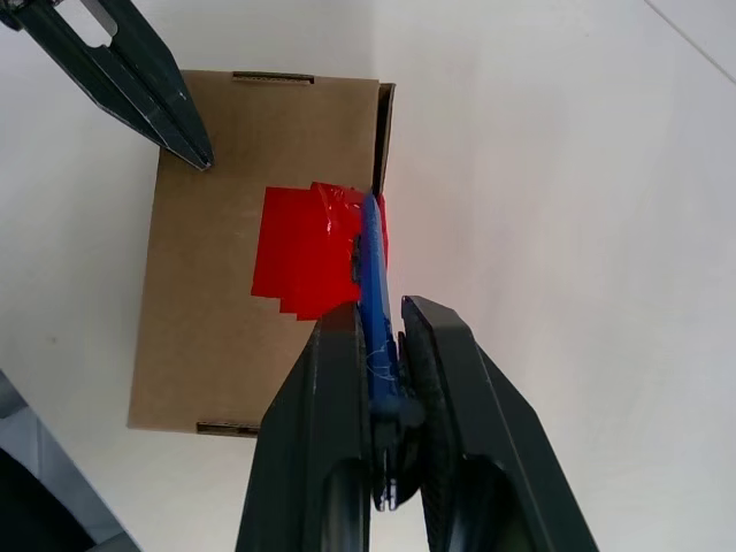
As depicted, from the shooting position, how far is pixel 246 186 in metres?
0.17

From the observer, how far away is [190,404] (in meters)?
0.16

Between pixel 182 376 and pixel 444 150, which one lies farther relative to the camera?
pixel 444 150

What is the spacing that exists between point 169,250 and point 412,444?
0.13m

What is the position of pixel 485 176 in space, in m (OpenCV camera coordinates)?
(0.064, -0.050, 0.233)

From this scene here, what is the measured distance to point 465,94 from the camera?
23.9 centimetres

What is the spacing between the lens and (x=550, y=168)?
0.765ft

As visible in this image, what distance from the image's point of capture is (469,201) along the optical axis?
0.759 feet

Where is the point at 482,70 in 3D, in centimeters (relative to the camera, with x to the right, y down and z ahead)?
(6.5, -10.8, 24.1)

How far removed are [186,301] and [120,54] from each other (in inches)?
3.30

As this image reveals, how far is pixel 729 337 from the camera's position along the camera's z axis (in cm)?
22.0

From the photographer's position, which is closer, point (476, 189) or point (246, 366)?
point (246, 366)

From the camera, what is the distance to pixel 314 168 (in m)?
0.17

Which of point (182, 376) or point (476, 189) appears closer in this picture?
point (182, 376)

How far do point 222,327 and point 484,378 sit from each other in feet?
0.38

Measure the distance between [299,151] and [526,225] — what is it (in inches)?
4.87

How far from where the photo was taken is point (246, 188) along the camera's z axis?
0.550 ft

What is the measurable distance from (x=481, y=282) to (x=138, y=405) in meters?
0.16

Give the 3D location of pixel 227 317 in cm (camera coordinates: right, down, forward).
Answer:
(-4.7, 1.5, 16.2)

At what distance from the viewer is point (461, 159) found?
23.4cm

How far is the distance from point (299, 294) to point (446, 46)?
167 millimetres
